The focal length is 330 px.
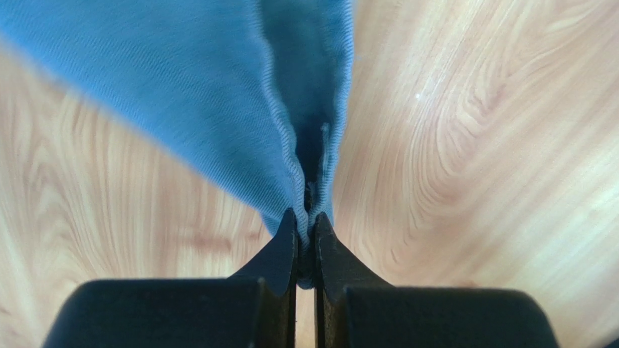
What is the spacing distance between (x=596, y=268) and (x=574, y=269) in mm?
12

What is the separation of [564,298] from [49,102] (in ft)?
1.062

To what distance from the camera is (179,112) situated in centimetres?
16.1

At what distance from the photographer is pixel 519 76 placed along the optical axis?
0.140 meters

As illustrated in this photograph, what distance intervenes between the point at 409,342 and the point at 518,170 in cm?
16.6

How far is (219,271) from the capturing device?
22.1cm

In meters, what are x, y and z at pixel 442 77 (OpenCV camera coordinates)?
(0.059, -0.043, 0.143)

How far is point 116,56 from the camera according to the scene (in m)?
0.148

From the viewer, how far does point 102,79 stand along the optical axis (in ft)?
0.505

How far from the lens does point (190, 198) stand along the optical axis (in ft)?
0.625

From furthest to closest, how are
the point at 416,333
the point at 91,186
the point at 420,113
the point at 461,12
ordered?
the point at 91,186 → the point at 420,113 → the point at 461,12 → the point at 416,333

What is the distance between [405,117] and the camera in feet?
0.505

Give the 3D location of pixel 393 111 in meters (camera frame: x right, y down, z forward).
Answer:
(0.040, -0.029, 0.153)

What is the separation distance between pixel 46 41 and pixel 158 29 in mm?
53

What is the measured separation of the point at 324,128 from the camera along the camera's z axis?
15.0 cm

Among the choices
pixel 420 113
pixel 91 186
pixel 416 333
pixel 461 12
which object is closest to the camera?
pixel 416 333

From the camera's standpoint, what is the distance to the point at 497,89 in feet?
0.471

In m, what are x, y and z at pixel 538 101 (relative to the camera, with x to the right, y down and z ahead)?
(0.103, -0.033, 0.145)

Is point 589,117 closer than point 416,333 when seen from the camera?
No

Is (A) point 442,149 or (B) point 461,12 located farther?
(A) point 442,149

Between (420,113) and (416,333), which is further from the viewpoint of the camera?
(420,113)

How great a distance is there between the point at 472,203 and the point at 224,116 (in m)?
0.138

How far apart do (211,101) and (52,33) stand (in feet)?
0.242
